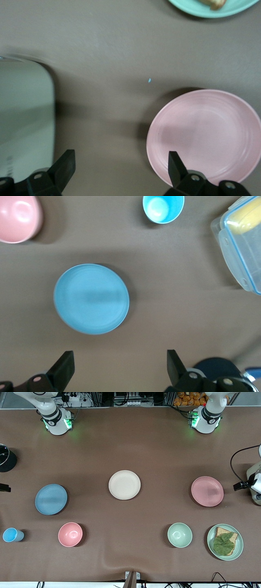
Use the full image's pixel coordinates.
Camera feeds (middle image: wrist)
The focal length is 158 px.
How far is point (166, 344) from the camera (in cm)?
47.9
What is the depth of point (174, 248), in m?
0.39
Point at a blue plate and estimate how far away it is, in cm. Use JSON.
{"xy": [91, 298], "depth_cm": 43.9}
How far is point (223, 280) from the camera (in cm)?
41.4
